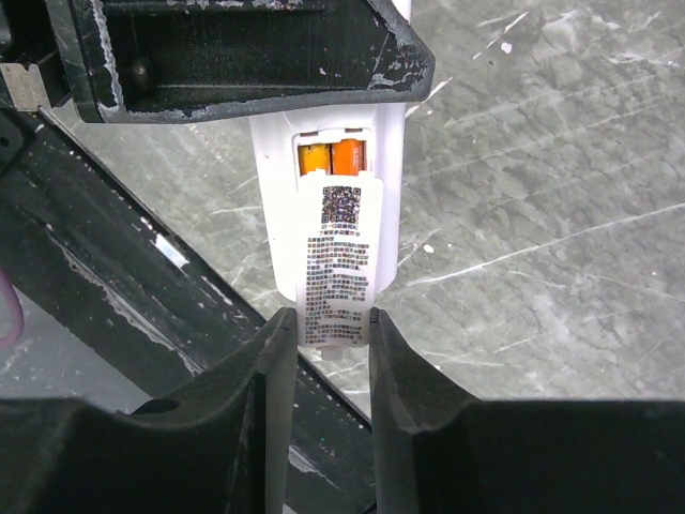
How far into the scene is the spot at (578, 322), counting from the camera?
A: 361 mm
B: 239 mm
Answer:
A: 361 mm
Estimate the distance between the camera and the spot at (178, 298).
A: 365 mm
B: 167 mm
Answer:
A: 365 mm
Camera distance of the spot at (374, 159)?
A: 265 mm
B: 143 mm
C: 77 mm
Answer:
B: 143 mm
What's the length of the vector from the spot at (451, 350) to the spot at (374, 159)?
A: 25 mm
B: 56 mm
C: 267 mm
D: 122 mm
Answer:
C: 267 mm
